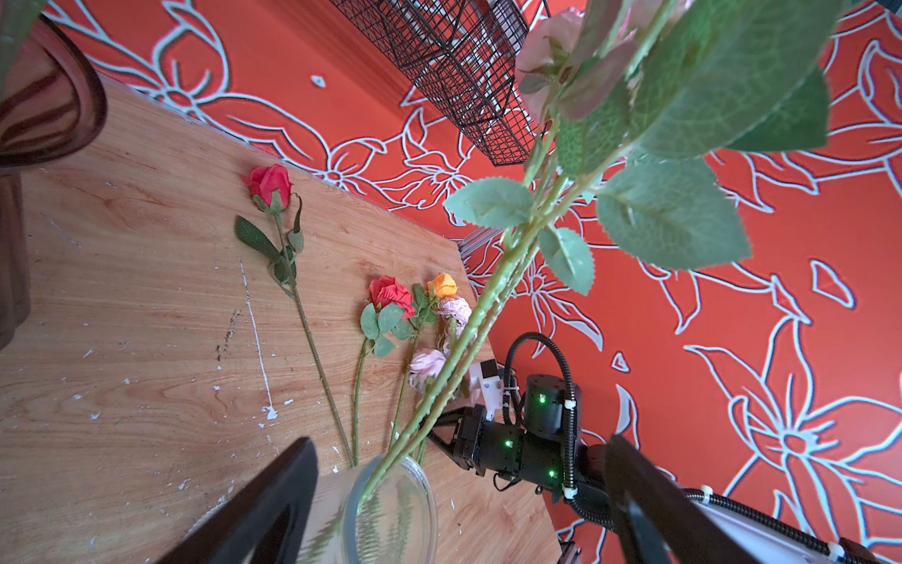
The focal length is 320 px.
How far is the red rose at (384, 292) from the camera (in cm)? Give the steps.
Actual span ≈ 7.6 cm
Opposite edges: (369, 286), (411, 303)
Span in the image = √((411 - 369)² + (303 - 286)²) = 45 px
Distance = focal length · actual span / span in the image = 320 · 7.6 / 45 = 54.0 cm
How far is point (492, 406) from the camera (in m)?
0.47
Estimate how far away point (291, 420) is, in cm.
34.7
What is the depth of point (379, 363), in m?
0.49
